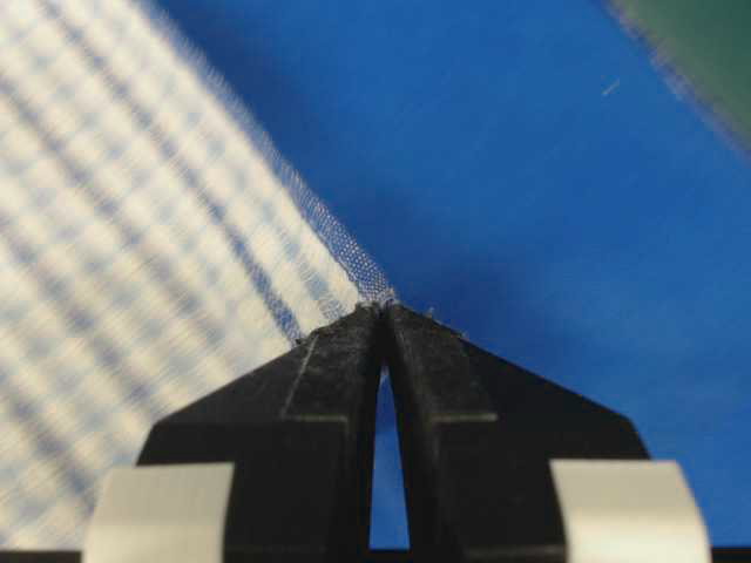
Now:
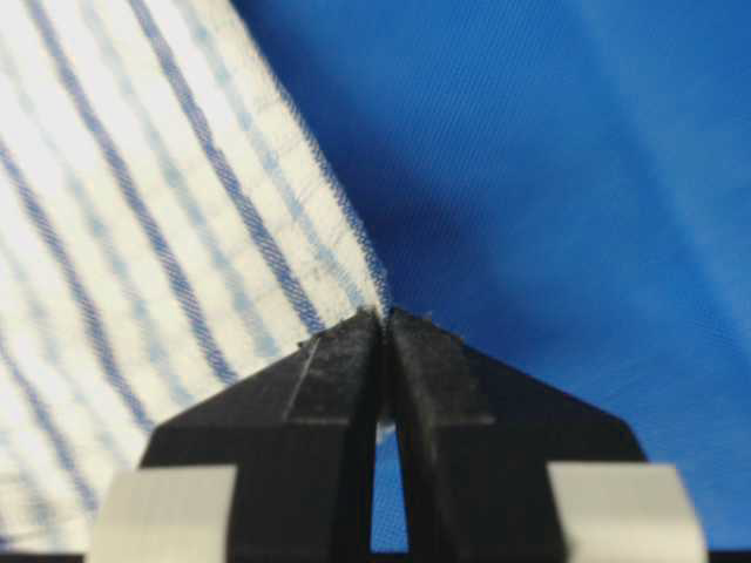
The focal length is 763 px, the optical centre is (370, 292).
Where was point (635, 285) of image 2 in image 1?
hidden
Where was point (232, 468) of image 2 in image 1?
on the gripper
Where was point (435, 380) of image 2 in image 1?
on the gripper
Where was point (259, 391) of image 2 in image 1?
on the gripper
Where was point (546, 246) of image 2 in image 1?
hidden
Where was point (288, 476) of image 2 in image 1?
on the gripper
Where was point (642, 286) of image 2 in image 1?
hidden
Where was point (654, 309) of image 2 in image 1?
hidden
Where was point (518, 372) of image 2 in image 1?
on the gripper
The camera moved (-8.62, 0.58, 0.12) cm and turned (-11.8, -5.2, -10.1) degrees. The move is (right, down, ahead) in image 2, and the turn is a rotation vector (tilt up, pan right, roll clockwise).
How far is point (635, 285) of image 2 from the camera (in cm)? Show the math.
Match in image 1: hidden, so can't triangulate
Depth ≈ 20.7 cm
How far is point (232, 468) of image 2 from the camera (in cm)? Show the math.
Match in image 1: it moves with the camera, so can't triangulate
Depth ≈ 7.8 cm
